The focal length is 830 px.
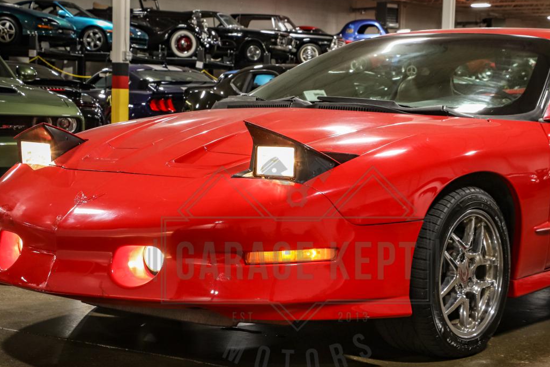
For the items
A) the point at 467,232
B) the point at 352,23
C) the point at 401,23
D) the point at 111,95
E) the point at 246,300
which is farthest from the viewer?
the point at 401,23

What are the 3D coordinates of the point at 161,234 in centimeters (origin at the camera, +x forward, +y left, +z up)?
(256, 35, -16)

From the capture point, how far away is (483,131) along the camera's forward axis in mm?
3052

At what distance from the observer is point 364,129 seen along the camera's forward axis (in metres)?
2.88

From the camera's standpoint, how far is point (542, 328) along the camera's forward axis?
11.4 feet

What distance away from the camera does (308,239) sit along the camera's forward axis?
8.30 ft

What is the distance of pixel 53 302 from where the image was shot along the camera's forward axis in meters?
3.79

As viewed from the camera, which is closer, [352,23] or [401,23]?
[352,23]

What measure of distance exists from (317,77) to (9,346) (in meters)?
1.80

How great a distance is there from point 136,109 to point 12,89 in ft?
20.3

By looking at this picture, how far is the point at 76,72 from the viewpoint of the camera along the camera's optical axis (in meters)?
23.5

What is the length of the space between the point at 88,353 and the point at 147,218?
69cm

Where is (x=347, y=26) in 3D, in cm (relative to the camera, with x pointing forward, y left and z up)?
(2535, -222, 481)

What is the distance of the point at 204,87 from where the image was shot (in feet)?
19.8

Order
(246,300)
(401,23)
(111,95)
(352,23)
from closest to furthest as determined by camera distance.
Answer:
(246,300) < (111,95) < (352,23) < (401,23)

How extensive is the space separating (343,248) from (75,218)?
2.83ft

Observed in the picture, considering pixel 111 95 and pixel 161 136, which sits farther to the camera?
pixel 111 95

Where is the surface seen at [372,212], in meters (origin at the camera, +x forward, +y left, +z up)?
(2.61, -0.31, -0.09)

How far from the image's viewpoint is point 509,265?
314 centimetres

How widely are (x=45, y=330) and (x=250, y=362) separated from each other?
0.93 meters

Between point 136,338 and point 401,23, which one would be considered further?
point 401,23

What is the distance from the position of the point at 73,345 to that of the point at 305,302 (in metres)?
1.02

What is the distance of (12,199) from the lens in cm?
296
